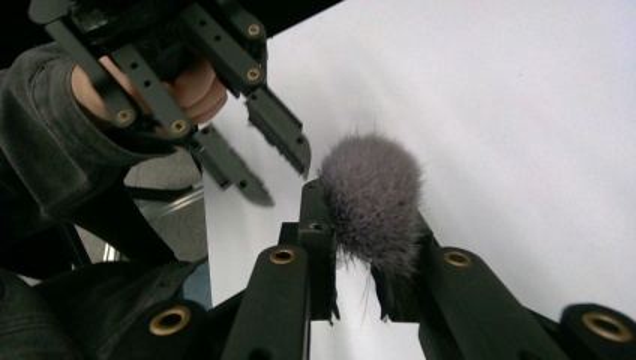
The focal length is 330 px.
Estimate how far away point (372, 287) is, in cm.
21.5
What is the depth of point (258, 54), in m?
0.165
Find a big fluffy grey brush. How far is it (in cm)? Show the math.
Pixel: (374, 228)
Edges: (329, 205), (417, 205)
Size in the image = 417 - 329 = 88 px
Actual size: about 2.2 cm
Distance from the camera = focal length * actual size / size in the image = 330 * 2.2 / 88 = 8.3 cm
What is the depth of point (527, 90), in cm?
26.2
